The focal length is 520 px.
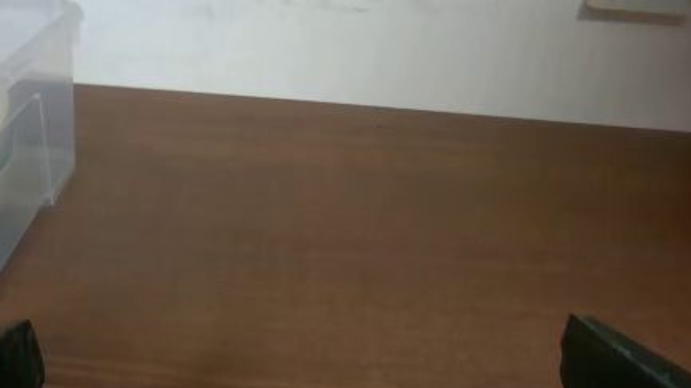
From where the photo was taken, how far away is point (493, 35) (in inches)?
23.41

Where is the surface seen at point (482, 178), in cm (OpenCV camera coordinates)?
(13.0, -1.7, 51.6)

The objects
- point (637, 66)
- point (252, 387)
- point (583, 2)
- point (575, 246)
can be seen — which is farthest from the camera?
point (637, 66)

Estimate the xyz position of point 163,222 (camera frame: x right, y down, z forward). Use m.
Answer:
(-0.139, 0.022, 0.384)

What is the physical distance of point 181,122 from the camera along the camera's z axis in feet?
1.727

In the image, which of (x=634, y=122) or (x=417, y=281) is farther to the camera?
(x=634, y=122)

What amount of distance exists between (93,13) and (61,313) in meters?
0.378

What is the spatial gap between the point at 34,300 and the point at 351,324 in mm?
197

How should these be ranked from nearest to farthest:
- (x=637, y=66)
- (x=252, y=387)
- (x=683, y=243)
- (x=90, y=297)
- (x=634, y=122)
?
(x=252, y=387) → (x=90, y=297) → (x=683, y=243) → (x=637, y=66) → (x=634, y=122)

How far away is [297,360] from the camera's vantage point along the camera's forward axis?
0.991 ft

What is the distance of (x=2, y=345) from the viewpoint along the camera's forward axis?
0.080 meters

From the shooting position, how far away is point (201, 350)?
295 mm

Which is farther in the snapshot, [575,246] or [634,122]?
[634,122]

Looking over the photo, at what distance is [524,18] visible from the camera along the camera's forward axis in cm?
58.6

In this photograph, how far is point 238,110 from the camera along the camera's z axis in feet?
1.861

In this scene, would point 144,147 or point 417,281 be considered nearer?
point 417,281

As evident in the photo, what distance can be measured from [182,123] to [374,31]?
23.6cm

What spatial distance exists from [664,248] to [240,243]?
34.7 cm

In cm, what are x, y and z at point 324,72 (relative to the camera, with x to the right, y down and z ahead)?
(-2.5, -14.3, 60.1)

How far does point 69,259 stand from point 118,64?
0.315 m

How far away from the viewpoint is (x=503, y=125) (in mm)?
631

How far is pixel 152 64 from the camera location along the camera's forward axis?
1.886 feet

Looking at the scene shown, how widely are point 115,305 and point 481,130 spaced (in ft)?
1.452
